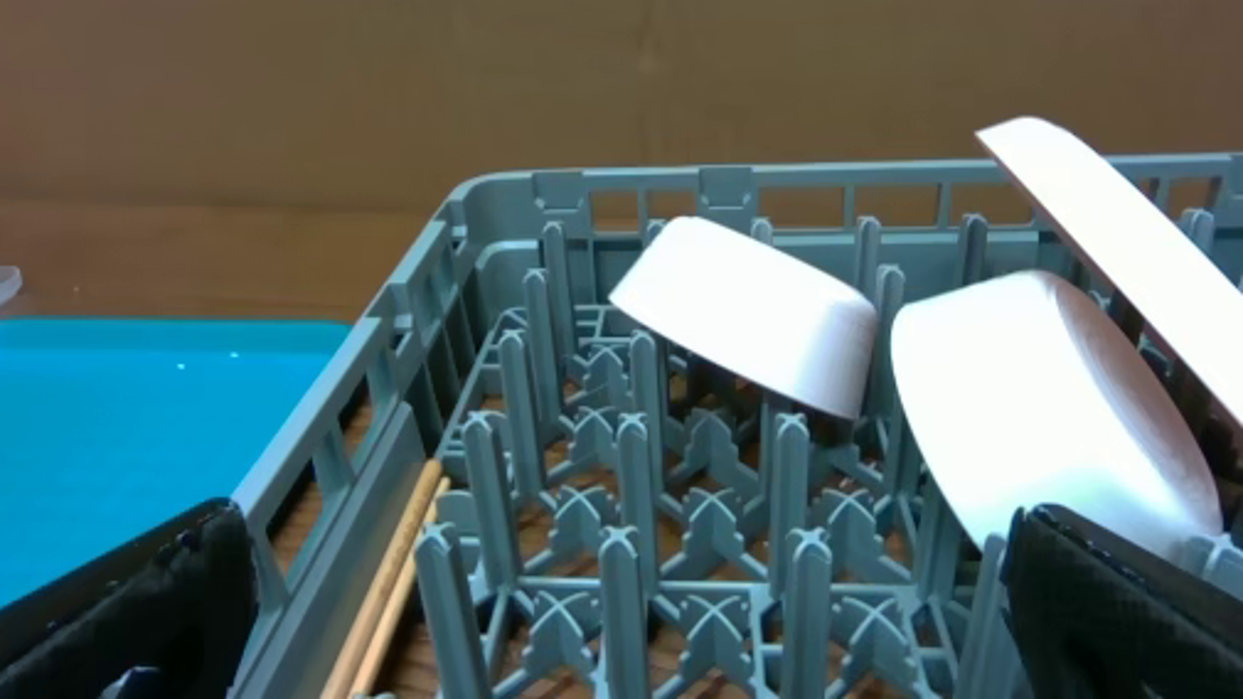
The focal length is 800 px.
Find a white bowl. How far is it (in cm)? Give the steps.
Pixel: (717, 291)
Endpoints: (644, 255), (866, 366)
Apparent size = sqrt((866 - 644)^2 + (366 - 255)^2) = 248 px
Actual size ≈ 9.9 cm
Depth = focal length * actual size / apparent size = 800 * 9.9 / 248 = 31.9 cm
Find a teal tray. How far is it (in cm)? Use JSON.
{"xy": [50, 429], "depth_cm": 42.6}
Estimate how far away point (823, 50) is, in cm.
55.5
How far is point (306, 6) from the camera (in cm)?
63.4
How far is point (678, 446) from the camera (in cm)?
36.3
